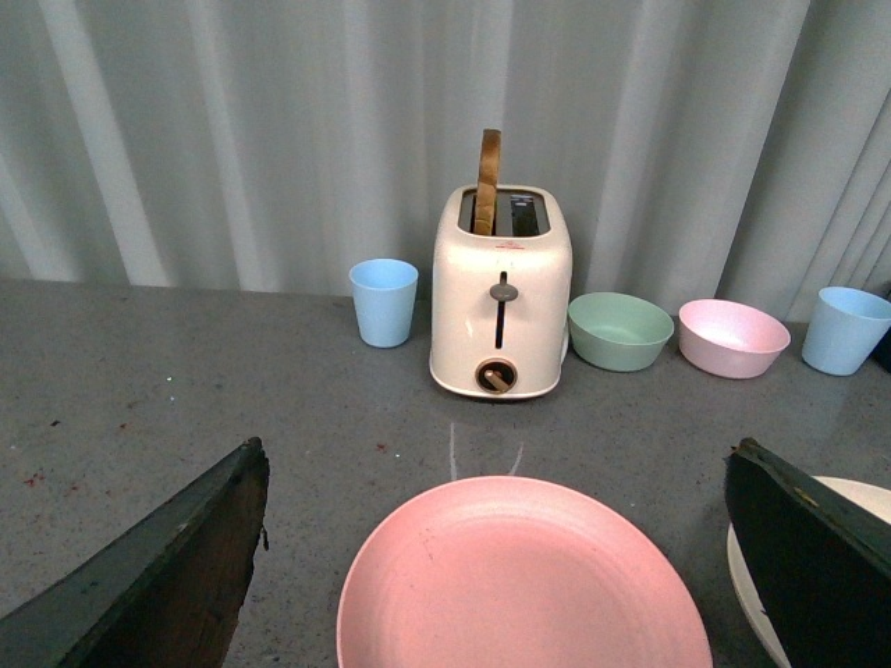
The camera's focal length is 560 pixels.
Hey, is the pink plate @ (522, 576) within 21 centimeters of your fingertips right now? No
